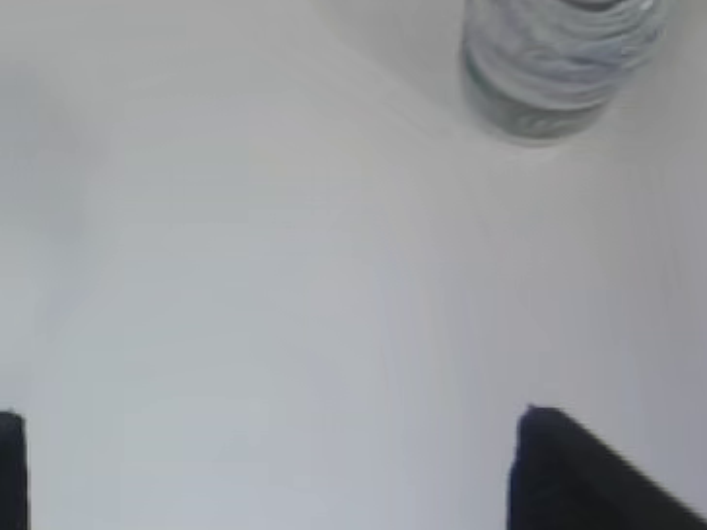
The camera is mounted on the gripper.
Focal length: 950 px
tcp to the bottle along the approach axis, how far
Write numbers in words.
Sixteen centimetres

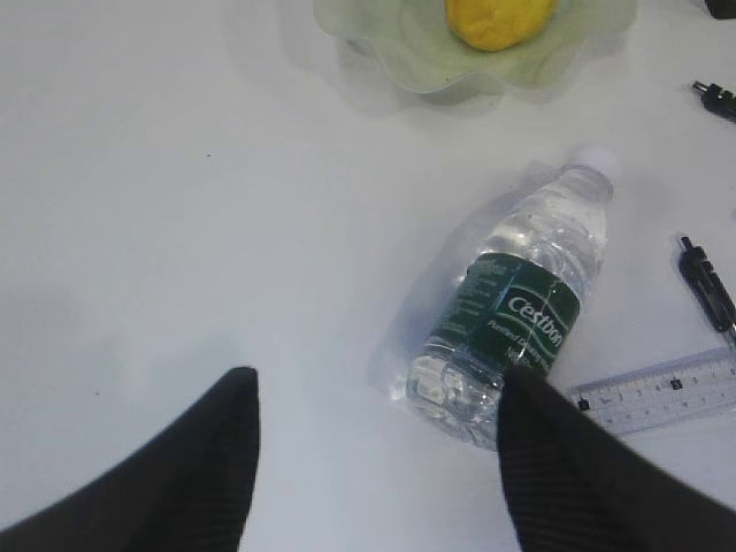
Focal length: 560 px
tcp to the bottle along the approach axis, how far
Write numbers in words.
Fourteen centimetres

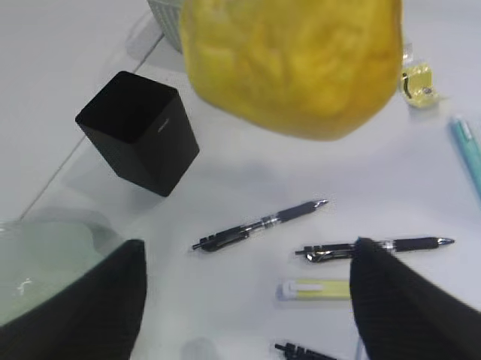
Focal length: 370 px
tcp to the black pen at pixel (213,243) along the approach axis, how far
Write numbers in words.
Twenty-two centimetres

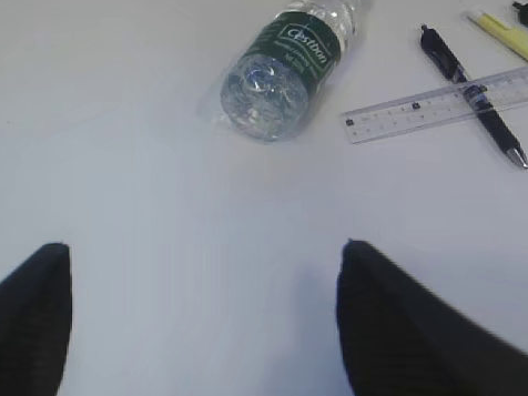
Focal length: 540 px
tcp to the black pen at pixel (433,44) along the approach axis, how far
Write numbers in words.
Thirty-four centimetres

